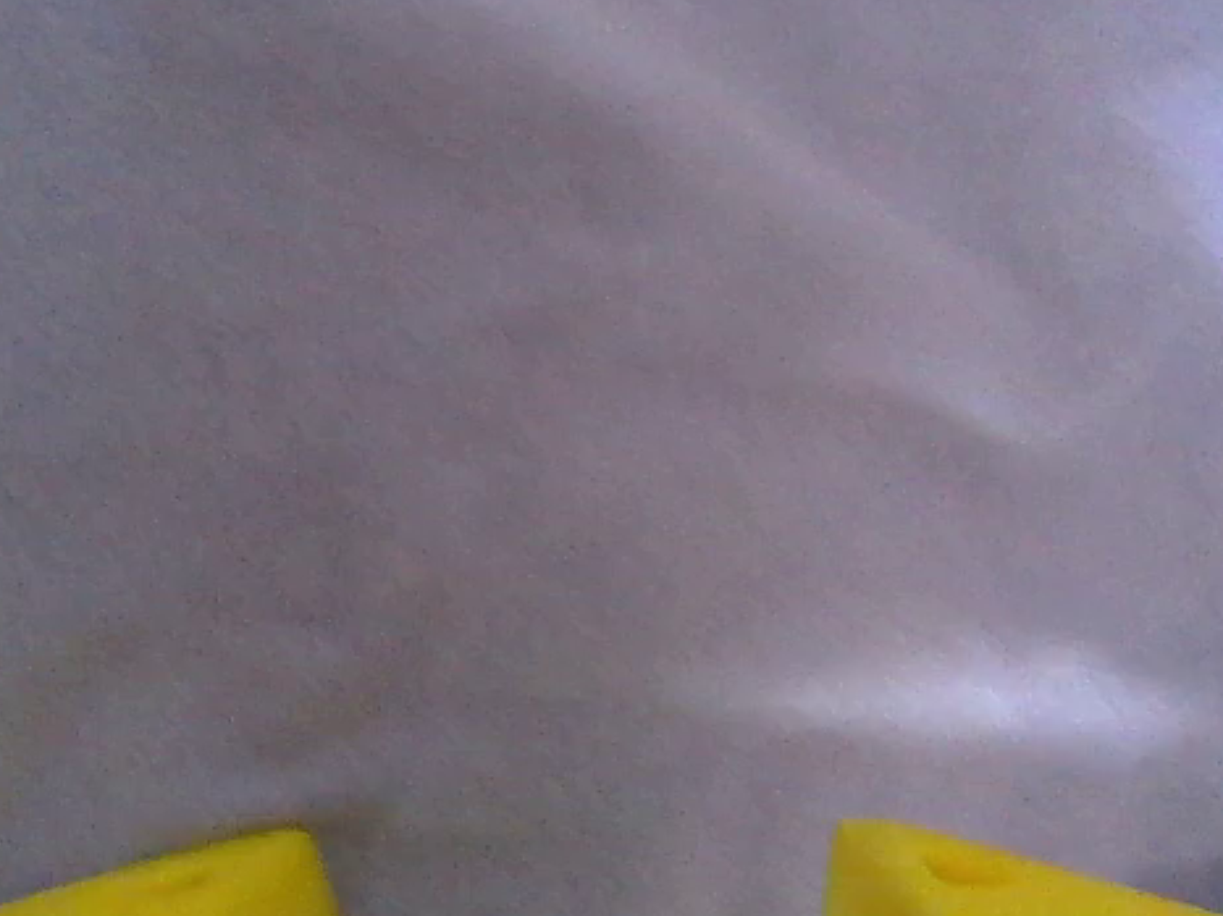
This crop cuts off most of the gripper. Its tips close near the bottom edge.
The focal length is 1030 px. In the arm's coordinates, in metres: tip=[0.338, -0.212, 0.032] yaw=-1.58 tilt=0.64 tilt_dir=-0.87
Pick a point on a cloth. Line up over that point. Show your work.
Cloth: pixel (583, 376)
Spot straight below the gripper: (552, 868)
Gap right in the image ~ 0.006 m
Gap up in the image ~ 0.045 m
Image right, in the arm's axes = (cos(yaw), sin(yaw)) = (cos(-1.58), sin(-1.58)) = (-0.009, -1.000)
Image up, in the arm's axes = (-sin(yaw), cos(yaw)) = (1.000, -0.009)
Move = gap right * image right + gap up * image up = 0.006 * (-0.009, -1.000) + 0.045 * (1.000, -0.009) = (0.045, -0.006) m
Goal = tip + move = (0.338, -0.212) + (0.045, -0.006) = (0.383, -0.218) m
Distance to move = sqrt(0.045**2 + (-0.006)**2) = 0.045 m
Lined up before the move (within 0.02 m)? 0.045 >= 0.02, so no
